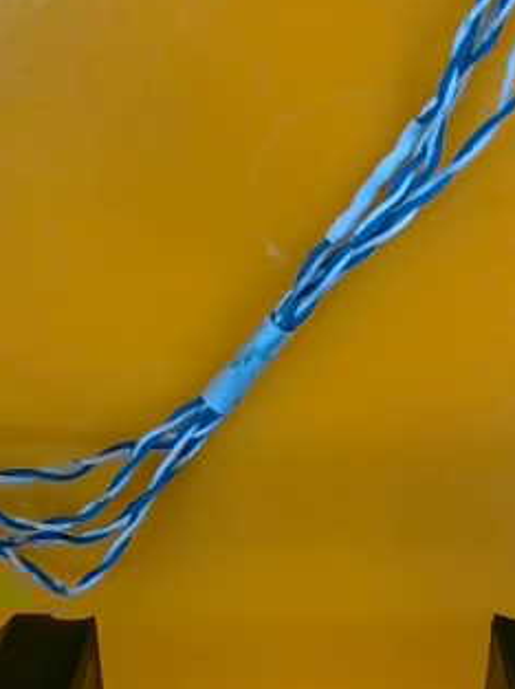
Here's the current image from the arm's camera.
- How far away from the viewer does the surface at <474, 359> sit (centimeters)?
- 14.8 cm
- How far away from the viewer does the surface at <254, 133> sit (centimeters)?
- 13.5 cm
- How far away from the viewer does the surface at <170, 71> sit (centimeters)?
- 13.2 cm
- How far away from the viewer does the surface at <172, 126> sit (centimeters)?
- 13.5 cm
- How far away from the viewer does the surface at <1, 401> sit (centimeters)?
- 15.8 cm
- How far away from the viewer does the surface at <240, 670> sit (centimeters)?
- 17.8 cm
